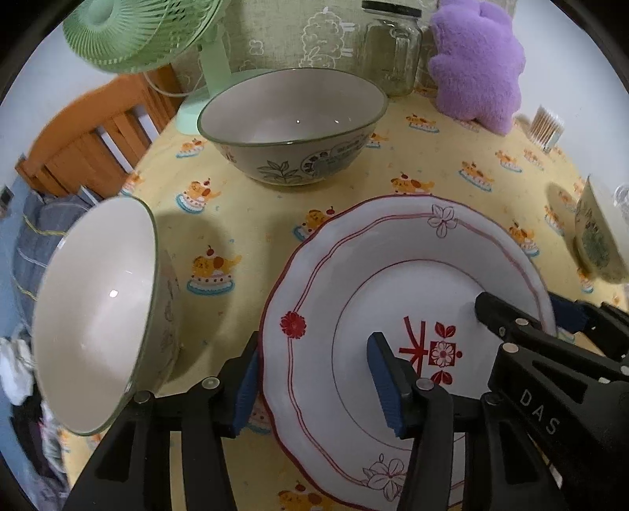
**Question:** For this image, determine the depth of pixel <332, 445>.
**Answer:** I'd say 91 millimetres.

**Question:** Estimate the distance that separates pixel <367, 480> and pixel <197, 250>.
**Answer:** Roughly 177 millimetres in a straight line.

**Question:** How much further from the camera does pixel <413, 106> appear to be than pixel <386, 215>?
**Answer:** The gap is 109 millimetres.

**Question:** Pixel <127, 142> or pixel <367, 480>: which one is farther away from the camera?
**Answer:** Pixel <127, 142> is farther.

